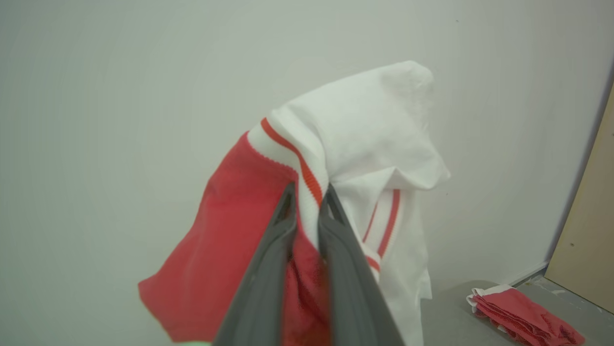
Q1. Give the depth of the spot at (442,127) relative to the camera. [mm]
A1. 599 mm from the camera.

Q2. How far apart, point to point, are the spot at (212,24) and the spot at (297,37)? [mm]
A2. Roughly 139 mm in a straight line.

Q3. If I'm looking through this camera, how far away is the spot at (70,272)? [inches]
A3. That's 13.2 in.

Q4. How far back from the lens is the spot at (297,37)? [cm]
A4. 41.6 cm or so.

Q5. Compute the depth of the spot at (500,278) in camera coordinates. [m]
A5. The depth is 0.912 m.

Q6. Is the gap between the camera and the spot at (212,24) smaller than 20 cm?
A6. no

